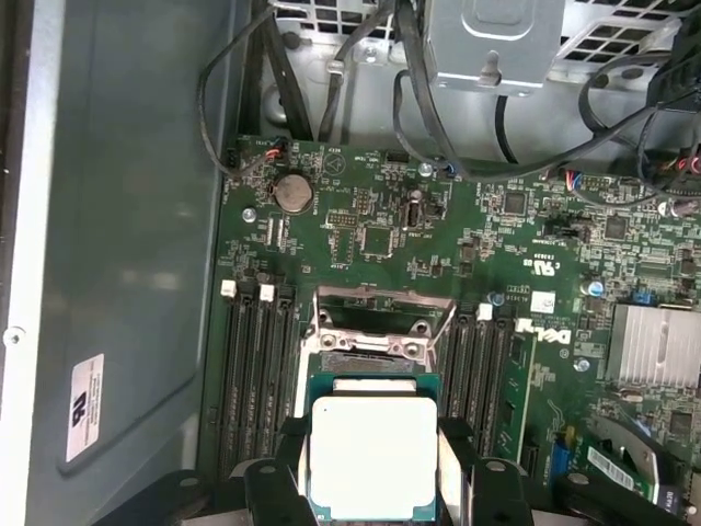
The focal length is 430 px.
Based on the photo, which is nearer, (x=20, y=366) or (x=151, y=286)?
(x=20, y=366)

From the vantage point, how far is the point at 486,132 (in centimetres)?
25.8

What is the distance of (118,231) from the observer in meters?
0.15

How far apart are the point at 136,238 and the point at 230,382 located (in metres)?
0.12

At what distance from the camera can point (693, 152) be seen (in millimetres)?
229

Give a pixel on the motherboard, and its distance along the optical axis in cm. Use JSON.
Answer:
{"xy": [372, 229], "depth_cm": 24.6}

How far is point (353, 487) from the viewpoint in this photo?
0.466 ft

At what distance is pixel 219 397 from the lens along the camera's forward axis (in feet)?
0.81

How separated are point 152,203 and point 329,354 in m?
0.12

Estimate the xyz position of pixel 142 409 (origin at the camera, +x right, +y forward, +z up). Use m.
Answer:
(-0.087, 0.180, -0.059)

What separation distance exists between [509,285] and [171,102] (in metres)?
0.20

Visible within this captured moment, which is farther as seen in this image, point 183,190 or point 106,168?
point 183,190

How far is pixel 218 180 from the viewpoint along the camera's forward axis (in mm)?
239

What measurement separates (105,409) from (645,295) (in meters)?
0.27

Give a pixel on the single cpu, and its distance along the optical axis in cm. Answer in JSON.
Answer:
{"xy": [372, 455], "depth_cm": 14.1}

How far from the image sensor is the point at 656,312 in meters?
0.24

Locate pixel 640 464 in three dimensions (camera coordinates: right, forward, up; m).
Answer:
(0.128, 0.189, -0.086)

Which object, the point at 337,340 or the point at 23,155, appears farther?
the point at 337,340

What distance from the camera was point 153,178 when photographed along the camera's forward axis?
0.17m
